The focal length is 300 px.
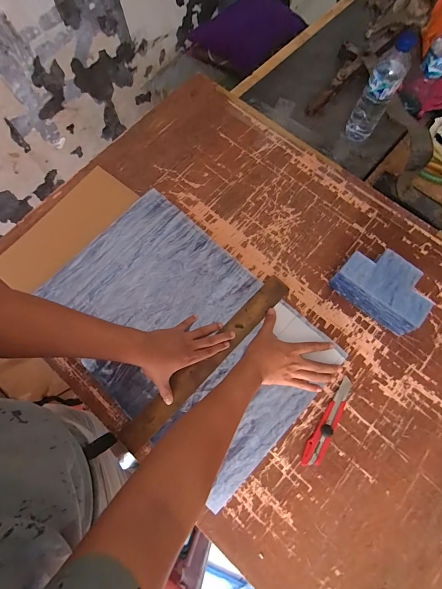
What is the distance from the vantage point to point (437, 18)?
87.8 cm

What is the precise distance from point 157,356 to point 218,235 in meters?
0.317

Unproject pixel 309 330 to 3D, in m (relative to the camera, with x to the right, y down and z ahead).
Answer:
(0.178, 0.073, 0.600)

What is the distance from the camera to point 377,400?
57.2 centimetres

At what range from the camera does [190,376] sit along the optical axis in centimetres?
57.9

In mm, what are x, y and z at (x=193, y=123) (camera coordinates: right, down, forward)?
(-71, -447, 778)

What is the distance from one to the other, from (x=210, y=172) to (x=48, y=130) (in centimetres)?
65.1

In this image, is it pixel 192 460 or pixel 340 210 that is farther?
pixel 340 210

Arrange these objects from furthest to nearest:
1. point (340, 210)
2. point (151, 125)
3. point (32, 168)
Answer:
point (32, 168) > point (151, 125) > point (340, 210)

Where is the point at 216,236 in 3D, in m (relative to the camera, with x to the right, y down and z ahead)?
(-0.010, -0.133, 0.680)

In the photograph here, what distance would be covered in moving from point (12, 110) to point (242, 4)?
977 millimetres

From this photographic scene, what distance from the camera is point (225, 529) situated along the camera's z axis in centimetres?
51.4

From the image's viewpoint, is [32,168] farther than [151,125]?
Yes

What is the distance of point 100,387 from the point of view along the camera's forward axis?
58.9 cm

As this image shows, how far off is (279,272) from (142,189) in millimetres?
390

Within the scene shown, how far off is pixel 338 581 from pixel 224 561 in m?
0.970

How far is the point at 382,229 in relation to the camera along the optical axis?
26.93 inches

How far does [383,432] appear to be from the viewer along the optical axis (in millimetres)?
555

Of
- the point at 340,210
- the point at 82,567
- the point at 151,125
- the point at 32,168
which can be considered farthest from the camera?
the point at 32,168

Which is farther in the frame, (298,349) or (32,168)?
(32,168)

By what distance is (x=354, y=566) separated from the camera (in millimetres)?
498

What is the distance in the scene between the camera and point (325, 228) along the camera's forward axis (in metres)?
0.684

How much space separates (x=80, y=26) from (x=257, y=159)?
67.3 centimetres
